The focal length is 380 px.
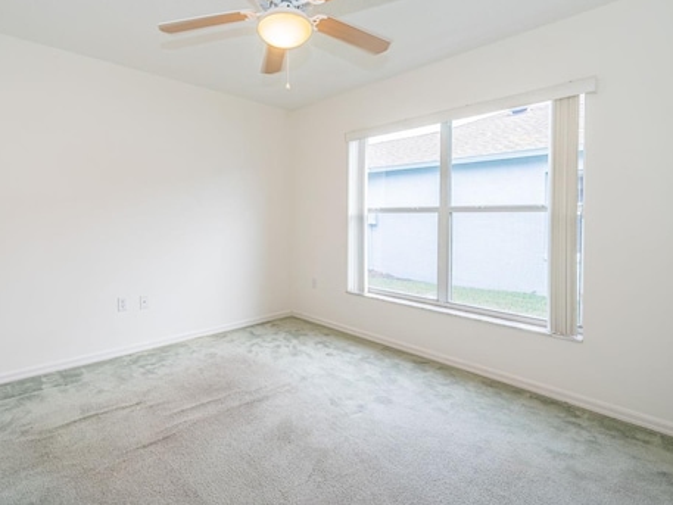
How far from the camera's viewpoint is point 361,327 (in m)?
4.01

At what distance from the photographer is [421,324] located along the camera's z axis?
11.5 ft

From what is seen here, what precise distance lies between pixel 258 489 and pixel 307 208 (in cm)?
321

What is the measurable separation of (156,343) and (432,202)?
2889 millimetres

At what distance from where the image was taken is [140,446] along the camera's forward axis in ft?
6.38

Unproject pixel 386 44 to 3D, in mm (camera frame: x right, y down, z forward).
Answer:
(258, -1127, 2046)

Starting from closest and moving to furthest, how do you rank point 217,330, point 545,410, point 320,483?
point 320,483
point 545,410
point 217,330

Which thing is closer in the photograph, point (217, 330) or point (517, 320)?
point (517, 320)

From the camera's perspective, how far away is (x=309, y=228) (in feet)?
14.7

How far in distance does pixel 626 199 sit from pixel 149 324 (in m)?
3.75

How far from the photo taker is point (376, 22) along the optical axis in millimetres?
2579

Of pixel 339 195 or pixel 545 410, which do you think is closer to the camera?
pixel 545 410

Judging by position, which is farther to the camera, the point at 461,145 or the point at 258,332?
the point at 258,332

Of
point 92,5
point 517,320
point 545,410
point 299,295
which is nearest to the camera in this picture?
point 92,5

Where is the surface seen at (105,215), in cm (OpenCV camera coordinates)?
(-200, -32, 300)

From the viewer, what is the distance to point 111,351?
310 cm

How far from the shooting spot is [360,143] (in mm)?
3994

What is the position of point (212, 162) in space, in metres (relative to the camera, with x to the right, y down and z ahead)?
(-1.32, -0.95, 3.79)

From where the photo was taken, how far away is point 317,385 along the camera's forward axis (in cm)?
282

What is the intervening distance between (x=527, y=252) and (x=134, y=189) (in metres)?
3.32

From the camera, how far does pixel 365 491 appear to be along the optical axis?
1.77 meters

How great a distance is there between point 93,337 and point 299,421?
1992mm

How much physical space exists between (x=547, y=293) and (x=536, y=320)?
0.22 meters
